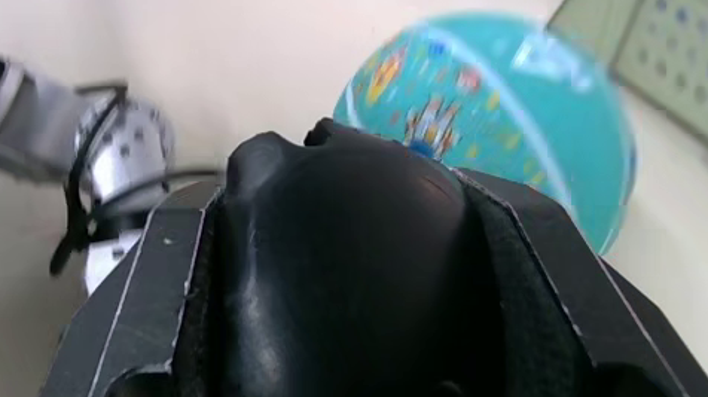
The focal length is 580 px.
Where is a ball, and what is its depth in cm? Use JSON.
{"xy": [482, 91], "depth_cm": 27.4}
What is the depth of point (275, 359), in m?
0.067
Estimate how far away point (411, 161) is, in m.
0.082
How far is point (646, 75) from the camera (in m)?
0.478
